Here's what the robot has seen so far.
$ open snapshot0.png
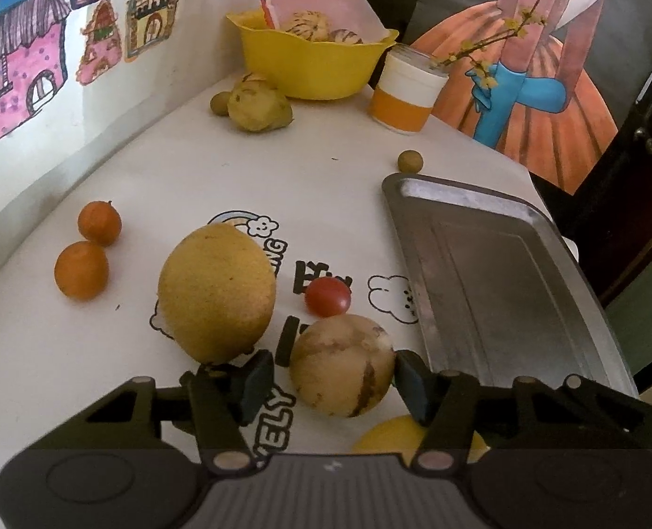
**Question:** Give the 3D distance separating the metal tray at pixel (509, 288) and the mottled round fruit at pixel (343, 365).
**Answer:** Roughly 192 millimeters

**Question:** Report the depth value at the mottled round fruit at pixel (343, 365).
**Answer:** Roughly 137 millimeters

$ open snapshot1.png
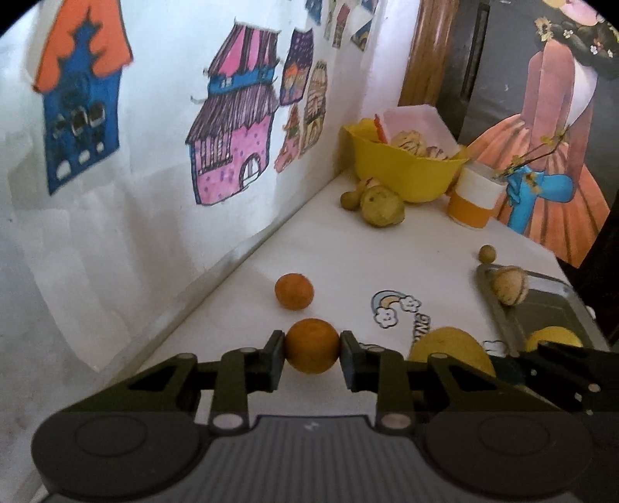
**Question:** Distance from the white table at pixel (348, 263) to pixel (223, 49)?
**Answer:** Roughly 221 millimeters

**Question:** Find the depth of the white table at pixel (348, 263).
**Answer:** Roughly 285 millimeters

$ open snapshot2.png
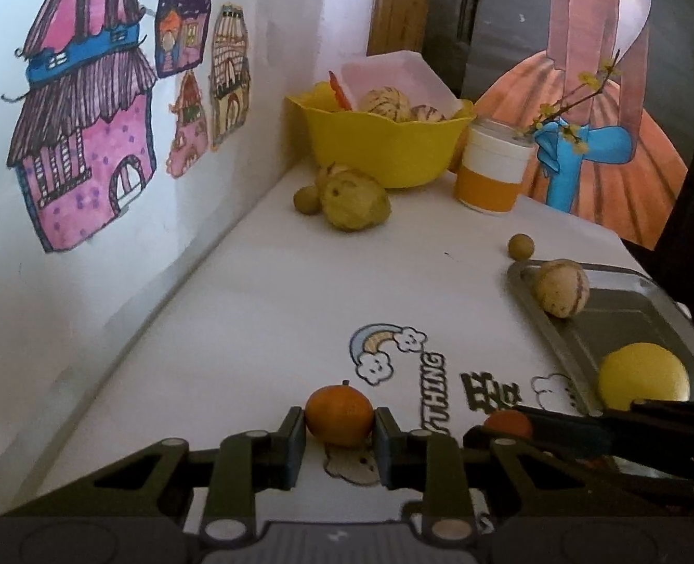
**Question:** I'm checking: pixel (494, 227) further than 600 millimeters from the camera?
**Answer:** No

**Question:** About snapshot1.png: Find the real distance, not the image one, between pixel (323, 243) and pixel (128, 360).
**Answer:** Roughly 220 millimeters

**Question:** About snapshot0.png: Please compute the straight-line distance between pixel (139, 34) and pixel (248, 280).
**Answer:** Roughly 224 millimeters

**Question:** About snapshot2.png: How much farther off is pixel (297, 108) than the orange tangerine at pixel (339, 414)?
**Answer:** Roughly 298 millimeters

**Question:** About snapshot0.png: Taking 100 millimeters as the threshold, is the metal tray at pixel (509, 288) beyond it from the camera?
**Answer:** Yes

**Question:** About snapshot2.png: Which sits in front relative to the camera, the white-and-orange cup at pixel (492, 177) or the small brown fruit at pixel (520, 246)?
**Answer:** The small brown fruit

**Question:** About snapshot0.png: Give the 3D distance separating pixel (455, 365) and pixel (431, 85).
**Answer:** Roughly 334 millimeters

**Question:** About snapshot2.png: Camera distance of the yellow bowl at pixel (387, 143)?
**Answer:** Roughly 367 millimeters

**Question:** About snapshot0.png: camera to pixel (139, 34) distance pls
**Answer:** Roughly 197 millimeters

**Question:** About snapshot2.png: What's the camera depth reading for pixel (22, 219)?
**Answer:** Roughly 97 millimeters

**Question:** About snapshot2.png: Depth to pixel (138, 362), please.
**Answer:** Roughly 181 millimeters

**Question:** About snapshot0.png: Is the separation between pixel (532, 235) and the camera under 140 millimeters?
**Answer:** No

